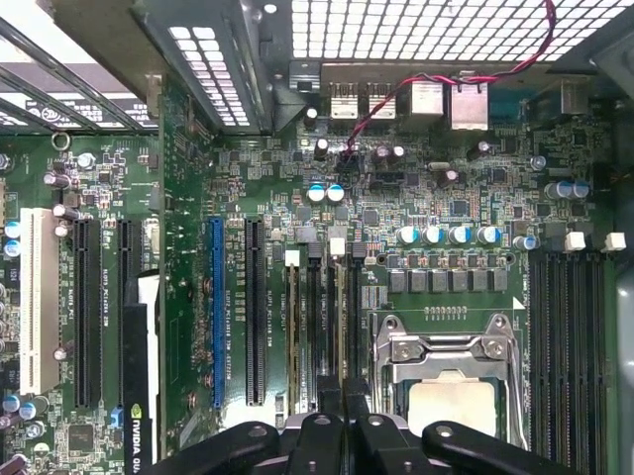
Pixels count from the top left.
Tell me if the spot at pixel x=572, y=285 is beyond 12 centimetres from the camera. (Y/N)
Y

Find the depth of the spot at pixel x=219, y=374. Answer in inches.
About 7.4 inches.

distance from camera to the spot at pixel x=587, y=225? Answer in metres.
The depth is 0.193 metres.

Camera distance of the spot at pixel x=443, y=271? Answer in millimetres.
I'd say 194 millimetres.

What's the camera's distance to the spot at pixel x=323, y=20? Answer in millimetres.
Around 135 millimetres.

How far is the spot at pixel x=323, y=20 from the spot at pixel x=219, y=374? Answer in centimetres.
Roughly 15.7 centimetres.

